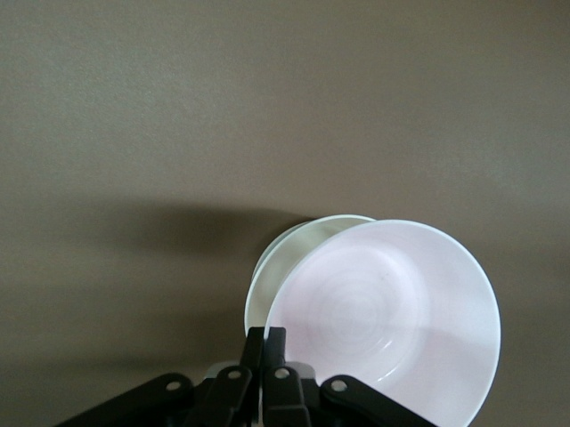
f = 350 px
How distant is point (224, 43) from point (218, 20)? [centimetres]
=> 1.3
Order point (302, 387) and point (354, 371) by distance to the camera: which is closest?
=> point (302, 387)
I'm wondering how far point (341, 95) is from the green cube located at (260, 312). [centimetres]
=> no green cube in this image
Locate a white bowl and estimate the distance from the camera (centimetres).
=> (267, 271), 22.3 centimeters
